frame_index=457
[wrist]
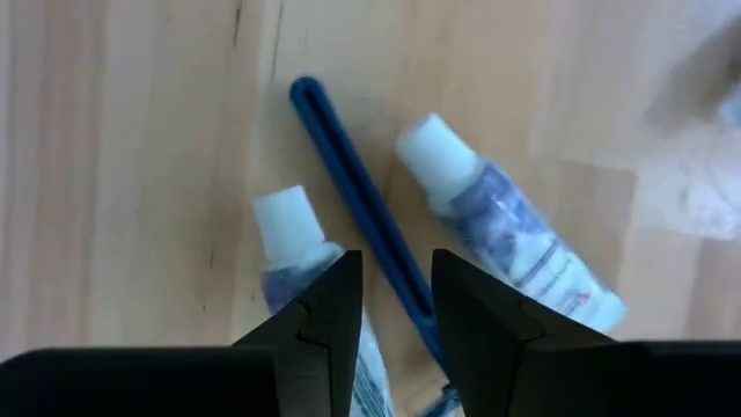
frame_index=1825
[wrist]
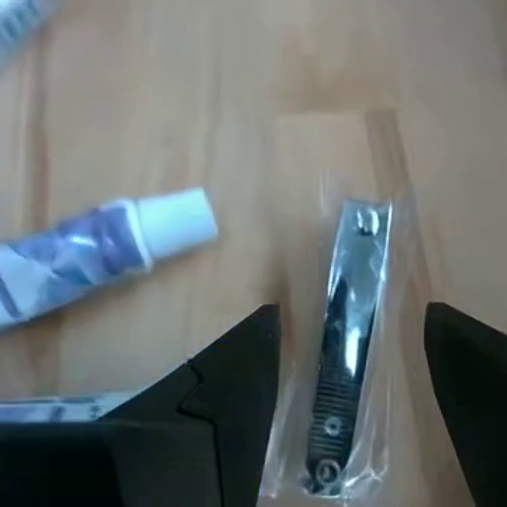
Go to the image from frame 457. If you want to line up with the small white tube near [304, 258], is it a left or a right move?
left
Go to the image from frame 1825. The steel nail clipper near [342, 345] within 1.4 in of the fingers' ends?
yes
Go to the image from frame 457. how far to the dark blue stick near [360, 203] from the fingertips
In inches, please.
1.0
